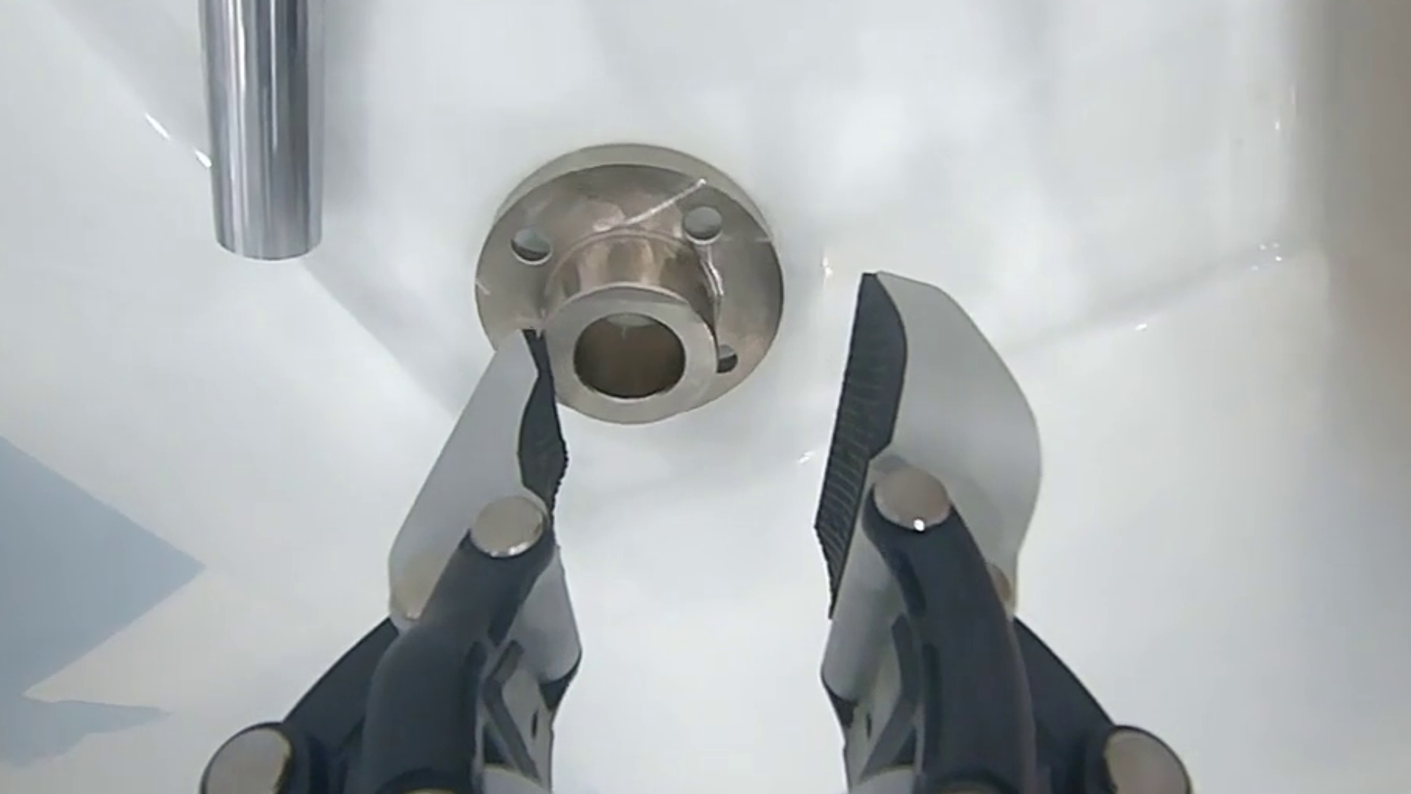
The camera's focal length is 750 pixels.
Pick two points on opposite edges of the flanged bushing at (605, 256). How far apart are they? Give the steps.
True size ≈ 5.2 cm
Opposite edges: (519, 186), (745, 371)
Size in pixels = sqrt((745 - 519)^2 + (371 - 186)^2) = 292 px
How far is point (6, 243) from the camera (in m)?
0.14
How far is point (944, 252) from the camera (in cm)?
14.9
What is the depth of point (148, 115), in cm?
12.5
